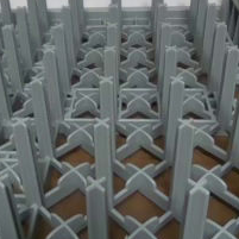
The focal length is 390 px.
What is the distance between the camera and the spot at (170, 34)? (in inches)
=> Measured from the camera, the spot at (170, 34) is 20.0 in away.
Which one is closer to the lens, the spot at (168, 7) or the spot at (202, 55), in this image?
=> Of the spot at (168, 7) and the spot at (202, 55), the camera is closer to the spot at (202, 55).
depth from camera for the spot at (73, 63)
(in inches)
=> The distance between the camera and the spot at (73, 63) comes out to 18.1 in.
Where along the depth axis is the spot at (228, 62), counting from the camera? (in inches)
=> In camera coordinates, the spot at (228, 62) has a depth of 13.6 in.
